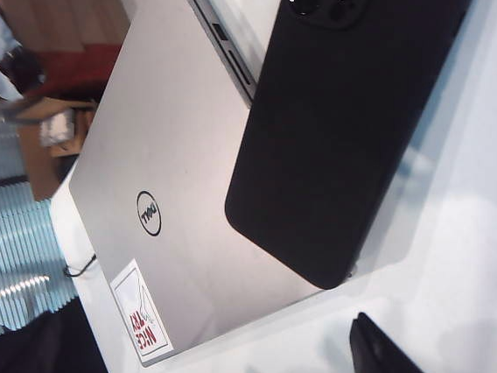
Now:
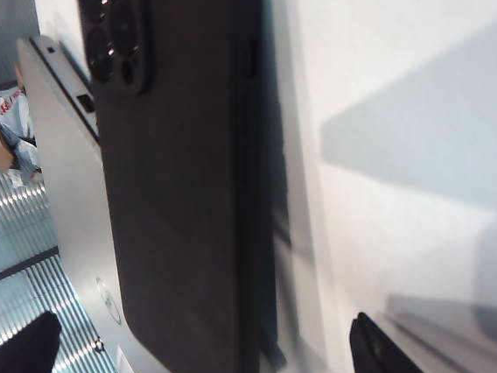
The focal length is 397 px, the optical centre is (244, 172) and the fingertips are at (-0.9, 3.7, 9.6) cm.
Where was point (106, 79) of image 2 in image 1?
[308, 12]
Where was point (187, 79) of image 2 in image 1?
[398, 28]
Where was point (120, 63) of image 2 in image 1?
[330, 4]
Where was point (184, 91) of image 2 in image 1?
[390, 36]
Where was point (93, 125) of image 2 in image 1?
[227, 50]
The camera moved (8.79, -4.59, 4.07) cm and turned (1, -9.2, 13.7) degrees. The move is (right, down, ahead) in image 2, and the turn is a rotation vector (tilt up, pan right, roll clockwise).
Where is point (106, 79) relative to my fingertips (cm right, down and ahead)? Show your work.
Same point in image 1: (308, 12)
Lens distortion: small
Without the rotation = (308, 12) rotated by (-1, 9.2, -13.7) degrees = (334, -3)
Parallax in x = 334 - 106 = 228 px
Pixels from centre = 334 - 244 = 90 px
Depth = (focal length * move right - pixels from centre * move ahead) / parallax = (397 * 8.79 - 90 * 4.07) / 228 = (3489.63 - 366.3) / 228 = 3123.33 / 228 = 13.7 cm
Right of the camera = (x - centre x) * depth / focal length = (106 - 244) * 13.7 / 397 = -4.8 cm
Down from the camera = (y - centre y) * depth / focal length = (79 - 172) * 13.7 / 397 = -3.2 cm
Offset = (right, down, depth) - fingertips = (-4.8, -3.2, 13.7) - (-0.9, 3.7, 9.6) = (-3.9, -6.9, 4.1) cm
Is that point where the fingertips would close? no
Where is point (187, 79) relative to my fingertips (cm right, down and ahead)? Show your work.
Same point in image 1: (398, 28)
Lens distortion: small
Without the rotation = (398, 28) rotated by (-1, 9.2, -13.7) degrees = (433, -17)
Parallax in x = 433 - 187 = 246 px
Pixels from centre = 433 - 244 = 189 px
Depth = (focal length * move right - pixels from centre * move ahead) / parallax = (397 * 8.79 - 189 * 4.07) / 246 = (3489.63 - 769.23) / 246 = 2720.4 / 246 = 11.1 cm
Right of the camera = (x - centre x) * depth / focal length = (187 - 244) * 11.1 / 397 = -1.6 cm
Down from the camera = (y - centre y) * depth / focal length = (79 - 172) * 11.1 / 397 = -2.6 cm
Offset = (right, down, depth) - fingertips = (-1.6, -2.6, 11.1) - (-0.9, 3.7, 9.6) = (-0.7, -6.3, 1.5) cm
Is that point where the fingertips would close? no
